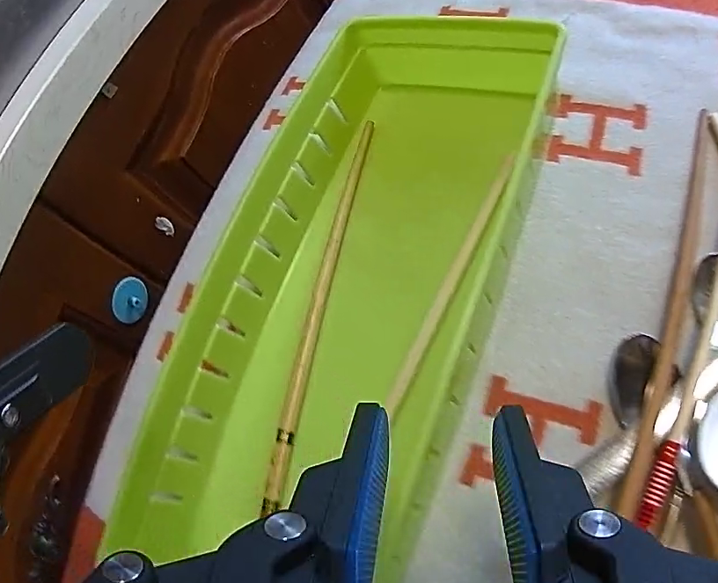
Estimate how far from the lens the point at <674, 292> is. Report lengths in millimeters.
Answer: 184
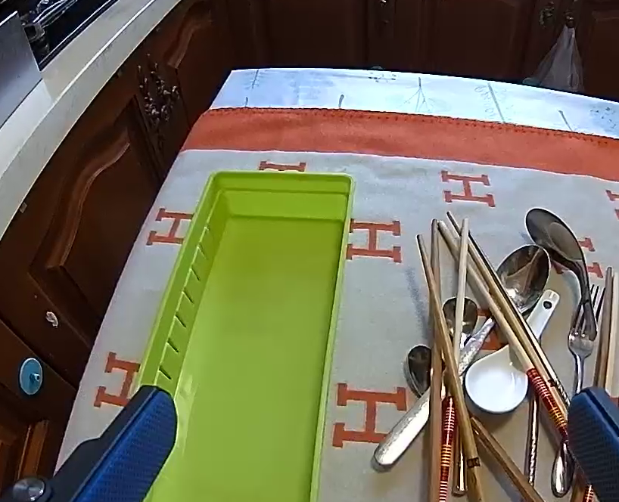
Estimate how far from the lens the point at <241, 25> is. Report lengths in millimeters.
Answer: 948
